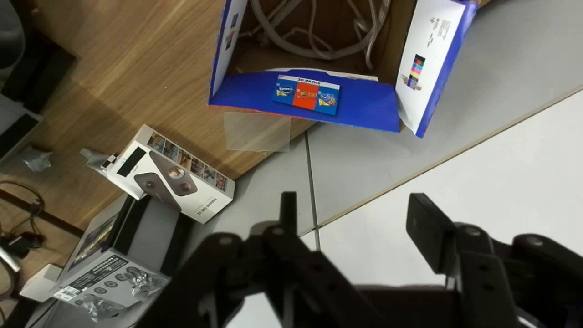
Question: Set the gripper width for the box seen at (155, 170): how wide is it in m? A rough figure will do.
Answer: Around 0.12 meters, I'd say.

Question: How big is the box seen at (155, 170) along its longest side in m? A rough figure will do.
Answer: Estimated 0.23 meters.

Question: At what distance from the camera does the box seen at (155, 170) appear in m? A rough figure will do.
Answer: Looks like 0.67 meters.

